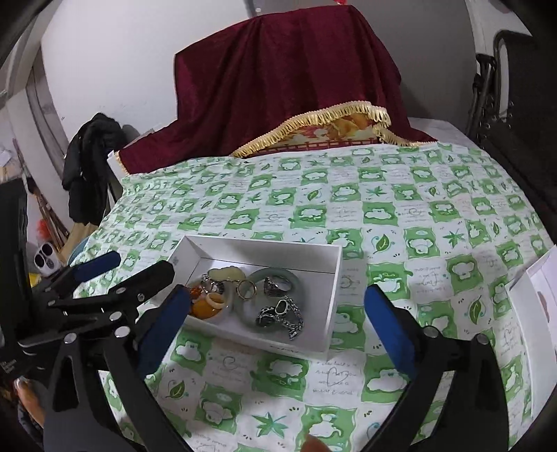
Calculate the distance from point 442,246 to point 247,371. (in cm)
23.9 cm

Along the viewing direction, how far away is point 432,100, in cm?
48.4 cm

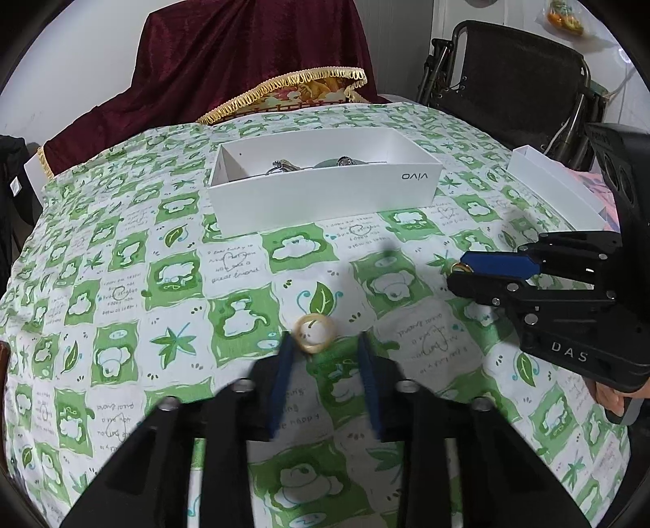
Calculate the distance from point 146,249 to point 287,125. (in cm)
29.3 cm

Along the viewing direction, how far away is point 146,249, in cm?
16.5 cm

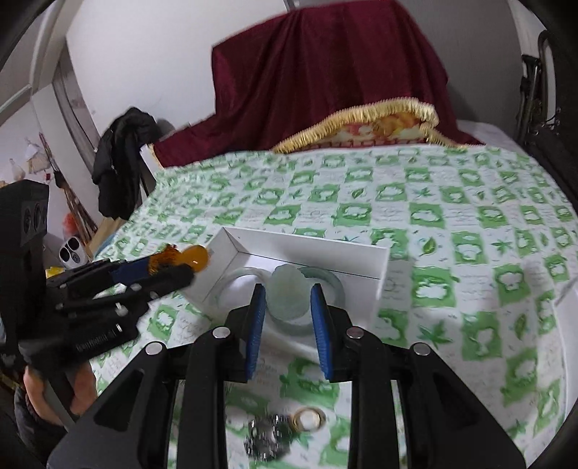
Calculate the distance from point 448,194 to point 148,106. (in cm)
126.6 cm

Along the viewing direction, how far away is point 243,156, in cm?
46.6 cm

